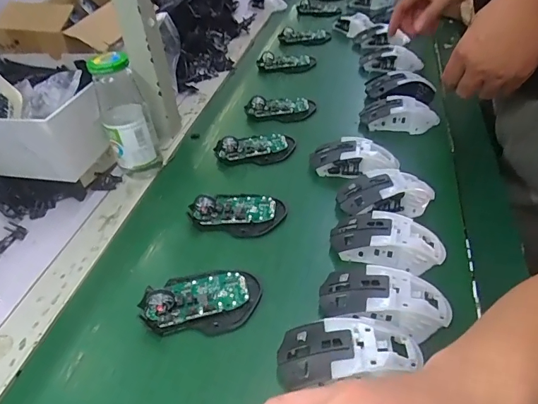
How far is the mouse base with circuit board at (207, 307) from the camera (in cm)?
42.0
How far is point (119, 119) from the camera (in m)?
0.54
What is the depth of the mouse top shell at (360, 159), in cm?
56.7
